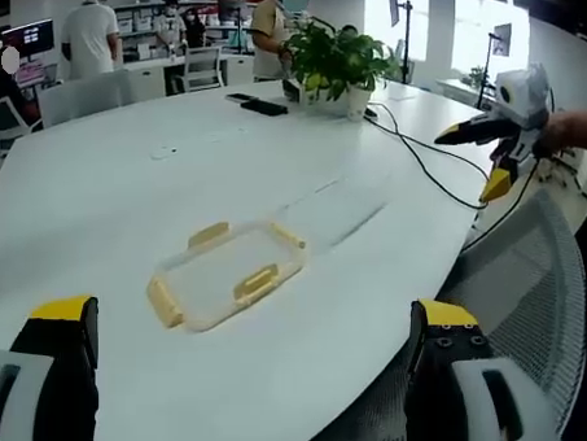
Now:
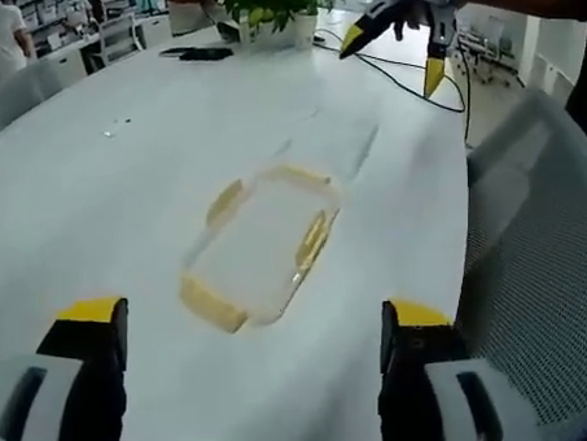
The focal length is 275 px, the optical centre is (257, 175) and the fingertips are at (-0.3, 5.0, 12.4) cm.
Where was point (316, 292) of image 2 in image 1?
[245, 324]
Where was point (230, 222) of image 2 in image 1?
[207, 253]
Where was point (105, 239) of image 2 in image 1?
[112, 236]
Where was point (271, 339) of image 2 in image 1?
[197, 343]
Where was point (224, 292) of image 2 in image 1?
[175, 297]
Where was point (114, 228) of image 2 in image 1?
[123, 230]
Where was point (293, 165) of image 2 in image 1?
[279, 224]
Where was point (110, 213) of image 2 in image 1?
[126, 218]
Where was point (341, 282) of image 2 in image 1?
[269, 323]
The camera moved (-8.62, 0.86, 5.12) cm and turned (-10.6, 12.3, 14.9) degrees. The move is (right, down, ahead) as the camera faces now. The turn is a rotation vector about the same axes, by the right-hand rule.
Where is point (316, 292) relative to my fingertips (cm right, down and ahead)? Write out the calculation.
Same point in image 1: (245, 324)
Lens distortion: noticeable, but triangulation still works here
Without the rotation = (245, 324) rotated by (10.6, -12.3, -14.9) degrees = (219, 271)
Disparity in x = 219 - 316 = -97 px
Pixels from centre = 219 - 257 = -38 px
Depth = (focal length * move right - pixels from centre * move ahead) / disparity = (275 * (-8.62) - (-38) * 5.12) / (-97) = (-2370.5 - (-194.56)) / (-97) = -2175.94 / (-97) = 22.4 cm
Right of the camera ≈ 5.3 cm
Down from the camera ≈ 10.4 cm
From the fingertips = (right, down, depth) - fingertips = (5.3, 10.4, 22.4) - (-0.3, 5.0, 12.4) = (5.6, 5.4, 10.0) cm
Would closing now pinch that exact spot? no
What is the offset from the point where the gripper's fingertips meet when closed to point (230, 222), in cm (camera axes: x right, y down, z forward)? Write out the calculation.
Same point in image 1: (207, 253)
Lens distortion: small
Without the rotation = (207, 253) rotated by (10.6, -12.3, -14.9) degrees = (163, 221)
Disparity in x = 163 - 230 = -67 px
Pixels from centre = 163 - 257 = -94 px
Depth = (focal length * move right - pixels from centre * move ahead) / disparity = (275 * (-8.62) - (-94) * 5.12) / (-67) = (-2370.5 - (-481.28)) / (-67) = -1889.22 / (-67) = 28.2 cm
Right of the camera = (x - centre x) * depth / focal length = (230 - 257) * 28.2 / 275 = -2.8 cm
Down from the camera = (y - centre y) * depth / focal length = (222 - 175) * 28.2 / 275 = 4.8 cm
From the fingertips = (right, down, depth) - fingertips = (-2.8, 4.8, 28.2) - (-0.3, 5.0, 12.4) = (-2.5, -0.2, 15.8) cm
Would closing now pinch that exact spot? no
